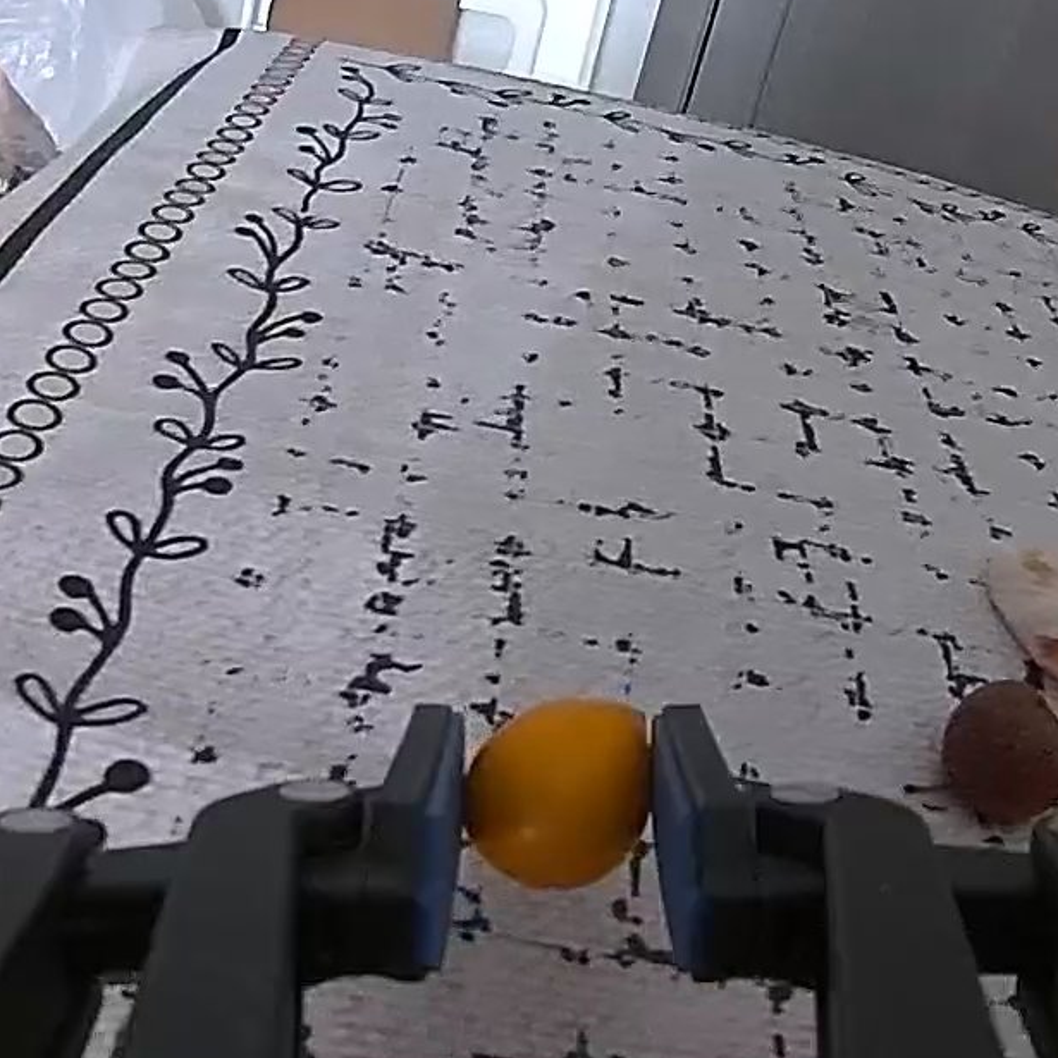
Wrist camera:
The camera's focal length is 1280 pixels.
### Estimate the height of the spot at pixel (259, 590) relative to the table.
Its height is 0.0 cm.

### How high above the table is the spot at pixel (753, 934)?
It's 6.5 cm up.

